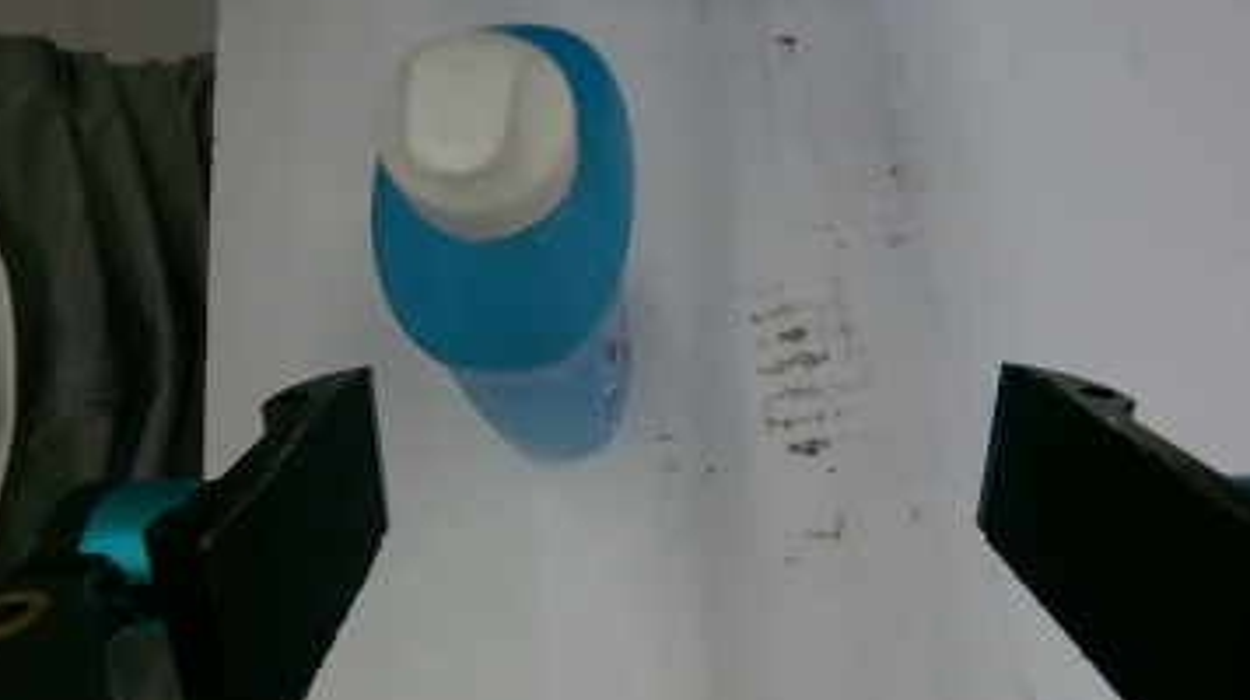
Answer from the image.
Query: Hey, could you tell me where the bottle sits relative to the gripper camera? Give me x, y, z in cm, with the axes defined as x right, y down, z forward.
Result: (-1.5, -2.5, 11.9)
